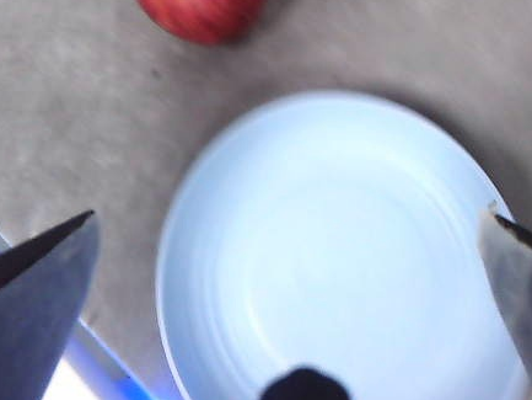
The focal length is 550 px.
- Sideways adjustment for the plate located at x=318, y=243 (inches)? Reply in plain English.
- Should be 0.5 inches to the right.
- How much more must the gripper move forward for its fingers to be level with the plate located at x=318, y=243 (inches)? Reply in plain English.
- Close to 6.1 inches.
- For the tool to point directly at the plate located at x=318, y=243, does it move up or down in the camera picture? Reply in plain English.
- Down, in the image.
